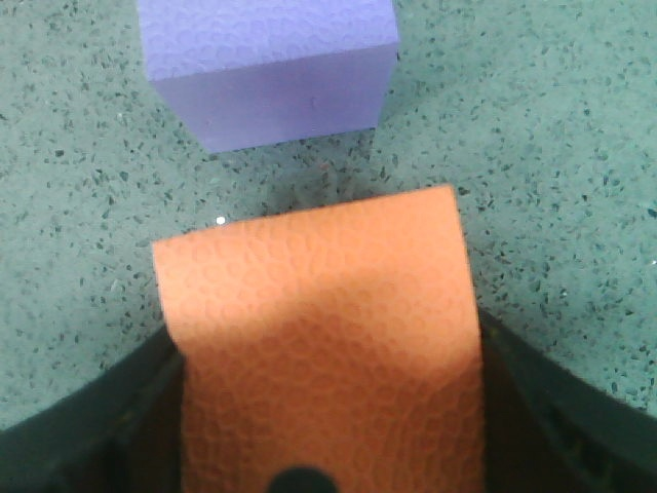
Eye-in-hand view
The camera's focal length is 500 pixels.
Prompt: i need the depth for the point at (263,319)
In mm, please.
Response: 95 millimetres

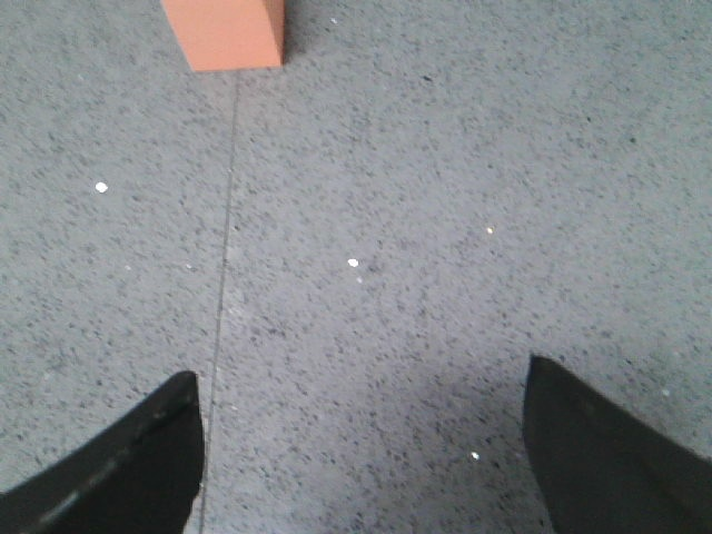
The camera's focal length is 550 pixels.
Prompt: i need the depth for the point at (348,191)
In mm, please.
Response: 320 millimetres

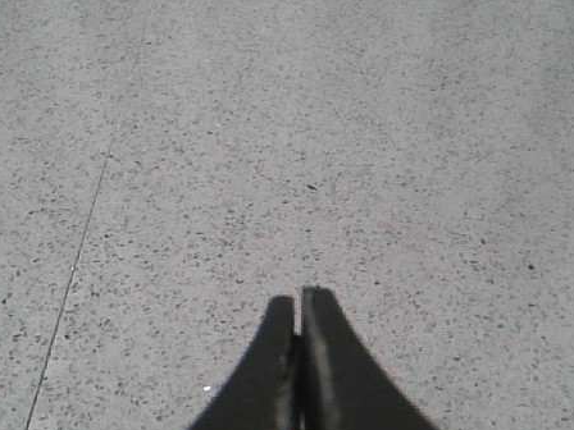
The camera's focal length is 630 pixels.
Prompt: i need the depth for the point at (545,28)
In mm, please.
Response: 499 millimetres

